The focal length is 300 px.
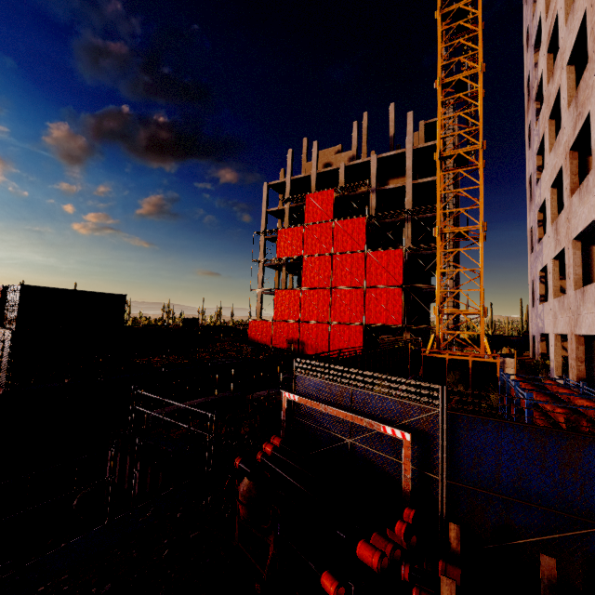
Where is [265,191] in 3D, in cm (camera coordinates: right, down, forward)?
(-467, -1535, 4328)

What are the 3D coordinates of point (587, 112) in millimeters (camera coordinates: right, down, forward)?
(10624, -6770, 10914)

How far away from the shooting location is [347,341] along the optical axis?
32.7 meters

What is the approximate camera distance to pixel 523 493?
446 centimetres

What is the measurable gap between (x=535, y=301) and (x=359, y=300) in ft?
50.0

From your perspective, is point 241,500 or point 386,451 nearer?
point 241,500

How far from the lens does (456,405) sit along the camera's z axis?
16.3 ft

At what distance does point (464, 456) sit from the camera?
489cm

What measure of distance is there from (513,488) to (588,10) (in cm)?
1637

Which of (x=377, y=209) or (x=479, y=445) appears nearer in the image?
(x=479, y=445)

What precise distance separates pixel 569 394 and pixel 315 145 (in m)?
38.7

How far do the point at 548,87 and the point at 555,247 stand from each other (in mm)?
9216

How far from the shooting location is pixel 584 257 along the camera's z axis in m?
12.8

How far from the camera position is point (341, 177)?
122 ft

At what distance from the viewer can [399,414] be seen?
575 centimetres

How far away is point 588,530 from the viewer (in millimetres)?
4031

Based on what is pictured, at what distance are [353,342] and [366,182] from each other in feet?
59.4

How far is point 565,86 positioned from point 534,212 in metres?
9.50

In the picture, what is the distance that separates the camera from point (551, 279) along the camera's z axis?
1617 centimetres

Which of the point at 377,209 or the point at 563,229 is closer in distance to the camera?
the point at 563,229

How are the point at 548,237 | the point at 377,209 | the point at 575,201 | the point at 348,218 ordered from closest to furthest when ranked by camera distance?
the point at 575,201 → the point at 548,237 → the point at 348,218 → the point at 377,209

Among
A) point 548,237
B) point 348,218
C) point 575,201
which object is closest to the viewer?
point 575,201

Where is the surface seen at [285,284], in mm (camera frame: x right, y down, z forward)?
(-1569, -1694, 40156)
